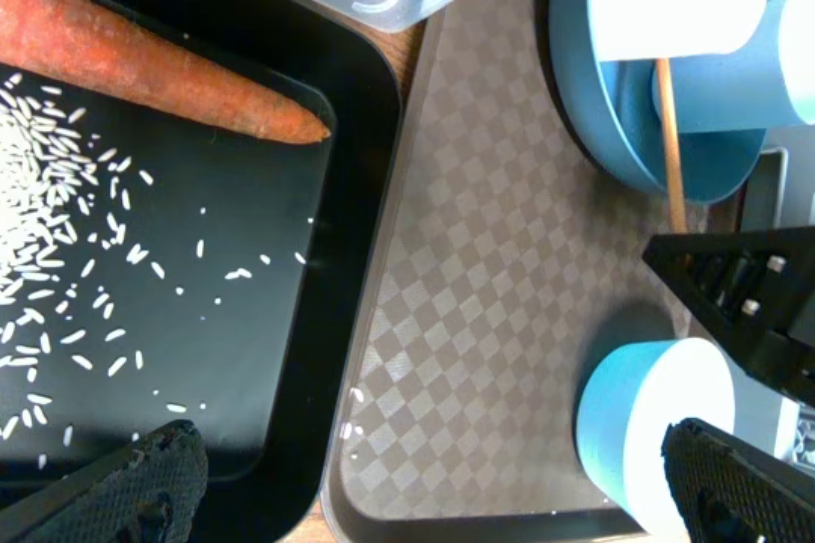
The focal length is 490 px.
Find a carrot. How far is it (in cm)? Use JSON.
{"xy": [68, 39], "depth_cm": 14.1}
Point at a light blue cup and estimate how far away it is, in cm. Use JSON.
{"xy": [661, 383], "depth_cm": 27.6}
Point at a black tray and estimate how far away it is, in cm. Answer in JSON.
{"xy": [272, 39], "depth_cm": 18.0}
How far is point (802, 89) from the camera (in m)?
0.271
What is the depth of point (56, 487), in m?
0.066
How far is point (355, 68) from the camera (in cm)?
18.6
